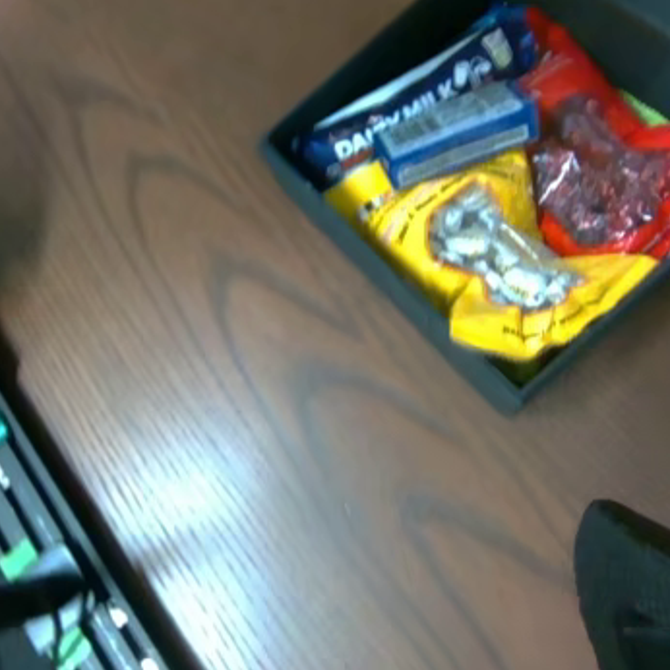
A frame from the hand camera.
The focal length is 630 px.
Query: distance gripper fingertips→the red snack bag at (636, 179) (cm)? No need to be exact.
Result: approx 30 cm
